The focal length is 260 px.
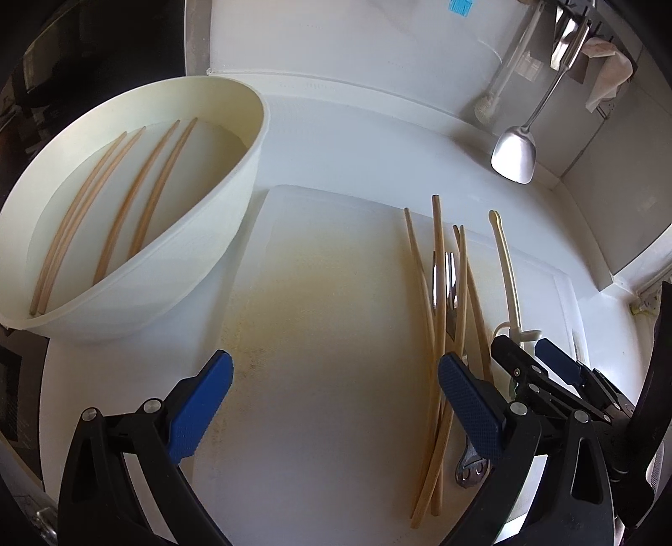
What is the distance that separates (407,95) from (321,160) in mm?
233

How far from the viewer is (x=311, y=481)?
10.9 cm

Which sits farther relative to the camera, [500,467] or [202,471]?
[202,471]

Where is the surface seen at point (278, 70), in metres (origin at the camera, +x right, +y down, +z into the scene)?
(-0.091, -0.331, 0.298)

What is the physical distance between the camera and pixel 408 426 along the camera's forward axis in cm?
13.3

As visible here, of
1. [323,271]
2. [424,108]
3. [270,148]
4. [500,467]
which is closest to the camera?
[500,467]

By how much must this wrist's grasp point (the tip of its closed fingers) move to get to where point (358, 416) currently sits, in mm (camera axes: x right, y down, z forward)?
(13, 43, 2)

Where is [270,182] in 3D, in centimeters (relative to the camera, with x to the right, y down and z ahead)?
(-6.0, -8.9, 21.7)

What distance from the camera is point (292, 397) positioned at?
0.132 m

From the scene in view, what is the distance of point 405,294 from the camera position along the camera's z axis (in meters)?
0.178

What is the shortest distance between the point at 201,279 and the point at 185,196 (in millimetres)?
73

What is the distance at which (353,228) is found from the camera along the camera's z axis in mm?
199

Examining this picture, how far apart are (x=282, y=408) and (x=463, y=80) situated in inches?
19.05

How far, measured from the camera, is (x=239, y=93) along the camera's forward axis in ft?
0.585

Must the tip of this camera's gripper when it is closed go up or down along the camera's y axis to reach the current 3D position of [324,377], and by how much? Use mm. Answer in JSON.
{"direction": "down", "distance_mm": 21}

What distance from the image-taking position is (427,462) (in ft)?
0.399

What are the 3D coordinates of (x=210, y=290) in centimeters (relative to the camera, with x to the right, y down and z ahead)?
(-8.4, 0.7, 15.8)

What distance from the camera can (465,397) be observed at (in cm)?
7.9

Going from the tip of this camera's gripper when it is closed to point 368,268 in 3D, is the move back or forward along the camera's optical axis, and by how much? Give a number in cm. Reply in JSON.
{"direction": "forward", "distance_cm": 5.2}

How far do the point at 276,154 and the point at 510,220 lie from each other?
11.87 inches

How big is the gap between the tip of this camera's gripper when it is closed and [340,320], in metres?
0.031

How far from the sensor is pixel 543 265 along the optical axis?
24.2cm

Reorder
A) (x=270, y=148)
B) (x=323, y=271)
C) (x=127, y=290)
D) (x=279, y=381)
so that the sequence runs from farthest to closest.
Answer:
(x=270, y=148), (x=323, y=271), (x=279, y=381), (x=127, y=290)

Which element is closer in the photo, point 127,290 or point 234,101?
point 127,290

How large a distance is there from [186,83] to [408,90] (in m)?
0.326

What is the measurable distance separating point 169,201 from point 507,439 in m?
0.239

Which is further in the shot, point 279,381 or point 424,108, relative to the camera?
point 424,108
